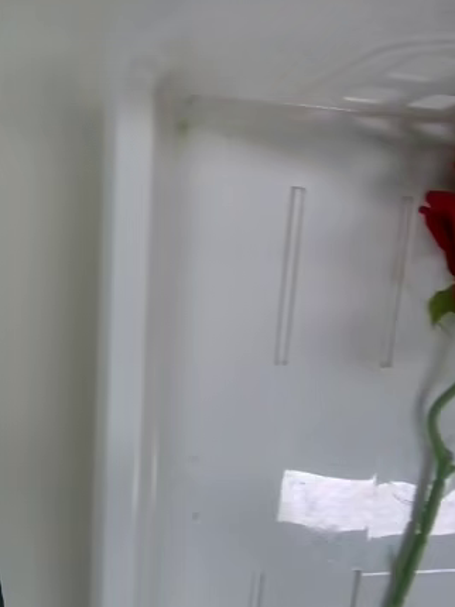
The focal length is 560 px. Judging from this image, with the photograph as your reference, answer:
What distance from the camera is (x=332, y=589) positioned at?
10.45 inches

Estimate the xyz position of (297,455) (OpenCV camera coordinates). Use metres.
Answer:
(0.030, 0.066, 0.244)

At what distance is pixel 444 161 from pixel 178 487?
17.4cm

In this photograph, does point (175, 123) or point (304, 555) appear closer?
point (175, 123)

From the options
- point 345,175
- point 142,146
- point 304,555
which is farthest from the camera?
point 304,555

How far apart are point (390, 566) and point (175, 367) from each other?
14.4 centimetres

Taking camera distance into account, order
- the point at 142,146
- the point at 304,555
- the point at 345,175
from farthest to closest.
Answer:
the point at 304,555 → the point at 345,175 → the point at 142,146

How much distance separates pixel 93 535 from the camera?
24.8 centimetres

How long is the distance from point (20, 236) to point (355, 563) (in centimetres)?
20.9

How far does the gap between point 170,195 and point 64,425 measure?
0.106 m

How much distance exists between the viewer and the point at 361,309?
23.0 cm

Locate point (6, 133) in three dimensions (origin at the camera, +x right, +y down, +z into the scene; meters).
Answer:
(-0.081, -0.063, 0.201)

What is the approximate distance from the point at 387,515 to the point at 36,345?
174 millimetres

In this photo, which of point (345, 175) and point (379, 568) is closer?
point (345, 175)

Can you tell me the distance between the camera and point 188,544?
0.819ft

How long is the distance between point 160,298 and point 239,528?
112mm

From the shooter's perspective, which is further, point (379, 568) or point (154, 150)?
point (379, 568)

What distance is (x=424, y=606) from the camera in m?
0.275

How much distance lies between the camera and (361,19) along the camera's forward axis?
122 mm

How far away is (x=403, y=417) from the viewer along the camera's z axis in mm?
245

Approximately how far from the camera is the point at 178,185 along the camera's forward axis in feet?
0.681

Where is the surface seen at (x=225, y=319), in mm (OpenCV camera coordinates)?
(-1, 6, 224)

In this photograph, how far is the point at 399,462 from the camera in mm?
251
